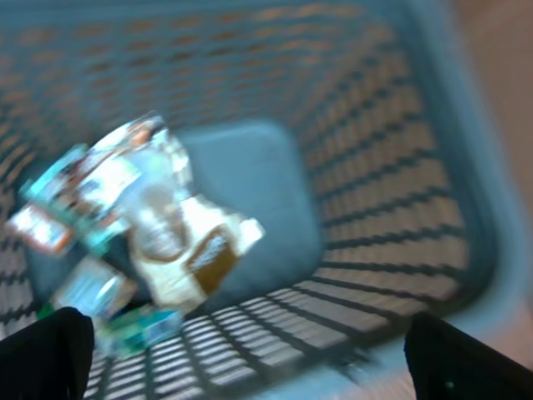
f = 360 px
- In its own camera frame, must the tool tip rise or drop to point straight at the grey basket at 23,76?
- up
- Is the grey basket at 23,76 positioned to the left or right of the gripper in this frame?
- left
- Along the gripper's pointing direction, how far is the fingertip plane from the grey basket at 23,76? Give it in millimetres.
- 239 mm
